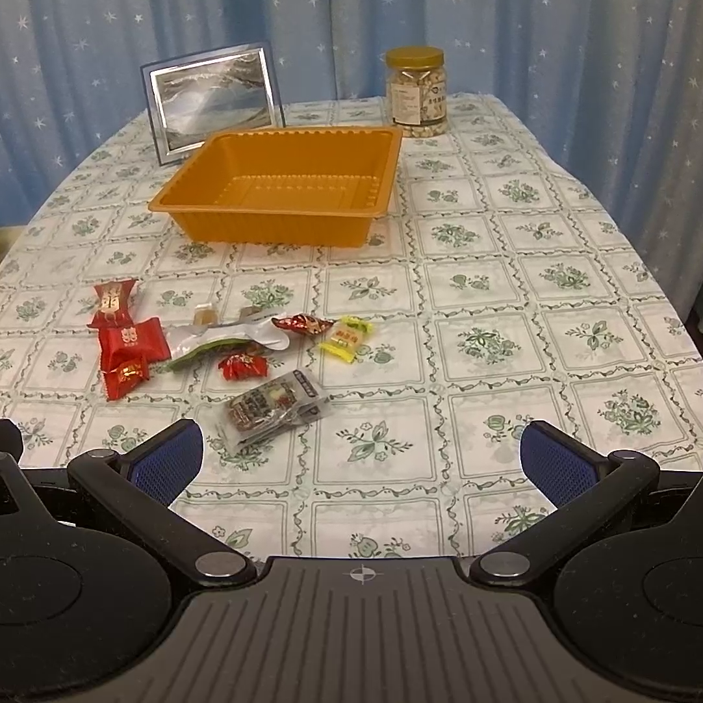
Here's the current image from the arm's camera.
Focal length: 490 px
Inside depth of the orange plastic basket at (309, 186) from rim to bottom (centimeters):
6.3
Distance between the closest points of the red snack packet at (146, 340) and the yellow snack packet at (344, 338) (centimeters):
13.9
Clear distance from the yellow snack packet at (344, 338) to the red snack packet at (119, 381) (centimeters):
15.1
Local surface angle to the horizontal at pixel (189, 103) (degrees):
71
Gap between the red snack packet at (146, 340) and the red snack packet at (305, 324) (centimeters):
10.3
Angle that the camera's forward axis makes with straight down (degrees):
43
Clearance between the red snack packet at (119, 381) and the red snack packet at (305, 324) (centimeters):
11.7
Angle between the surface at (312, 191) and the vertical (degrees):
88
